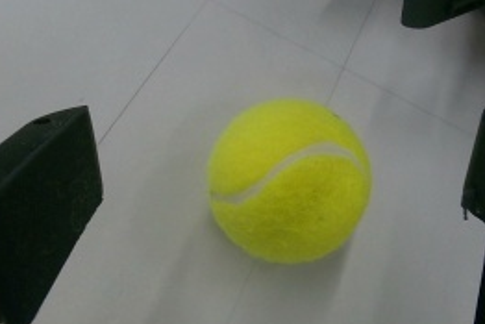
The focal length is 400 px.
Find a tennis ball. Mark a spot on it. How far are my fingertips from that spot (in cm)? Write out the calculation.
Where the fingertips would meet: at (274, 141), depth ~ 10.8 cm
Tennis ball: at (287, 162), depth ~ 13.9 cm
Ahead = object depth - fingertip depth = 13.9 - 10.8 = 3.1 cm
Right of the fingertips ~ 0.6 cm
Down from the fingertips ~ 0.6 cm
Straight-line distance = sqrt(ahead**2 + right**2 + down**2) = sqrt(3.1**2 + 0.6**2 + 0.6**2) = 3.2 cm
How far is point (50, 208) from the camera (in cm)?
7.4
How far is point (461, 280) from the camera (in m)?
0.204
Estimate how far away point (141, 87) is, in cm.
21.0
